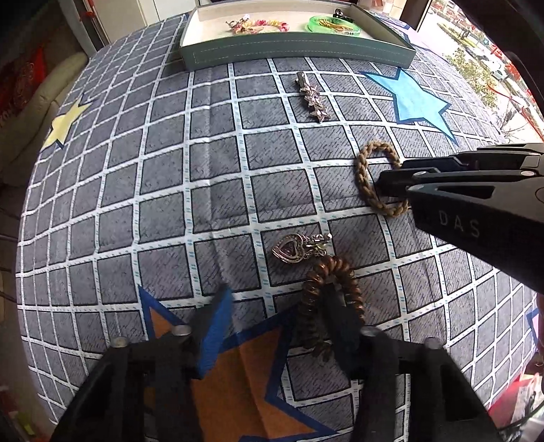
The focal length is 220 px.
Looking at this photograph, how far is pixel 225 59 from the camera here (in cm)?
18.5

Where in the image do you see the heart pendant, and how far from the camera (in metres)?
(291, 250), 0.128 metres

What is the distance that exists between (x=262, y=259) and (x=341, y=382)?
96 millimetres

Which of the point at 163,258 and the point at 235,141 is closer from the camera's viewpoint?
the point at 163,258

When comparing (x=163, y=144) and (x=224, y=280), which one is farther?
(x=163, y=144)

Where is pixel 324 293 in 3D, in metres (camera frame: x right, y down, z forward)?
(0.028, 0.039, 0.111)

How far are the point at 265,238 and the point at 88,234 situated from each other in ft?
0.486

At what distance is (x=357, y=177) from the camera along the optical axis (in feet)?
0.480

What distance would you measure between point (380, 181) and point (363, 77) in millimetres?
144

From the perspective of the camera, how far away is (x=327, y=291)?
111 mm

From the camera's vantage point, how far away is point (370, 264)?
0.128m

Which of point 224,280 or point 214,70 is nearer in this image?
point 224,280

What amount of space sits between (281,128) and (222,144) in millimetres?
47

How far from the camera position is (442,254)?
129 millimetres

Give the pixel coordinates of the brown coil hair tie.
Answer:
(313, 290)

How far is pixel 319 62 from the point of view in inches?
7.64

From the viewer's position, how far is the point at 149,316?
11.7 cm

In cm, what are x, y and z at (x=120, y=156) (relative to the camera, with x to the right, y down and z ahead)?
(-13.5, -5.9, 15.6)

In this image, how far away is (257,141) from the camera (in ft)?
0.510
